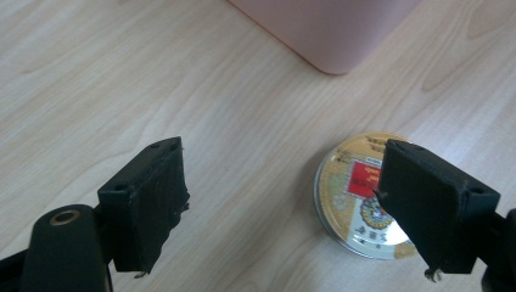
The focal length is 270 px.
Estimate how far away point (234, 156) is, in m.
0.177
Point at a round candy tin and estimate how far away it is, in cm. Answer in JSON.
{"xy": [363, 228], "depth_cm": 13.9}
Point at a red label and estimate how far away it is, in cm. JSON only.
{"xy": [366, 173], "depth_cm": 14.7}
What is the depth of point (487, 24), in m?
0.196
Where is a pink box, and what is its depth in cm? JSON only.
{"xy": [334, 31], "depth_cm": 15.4}
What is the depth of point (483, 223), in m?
0.065
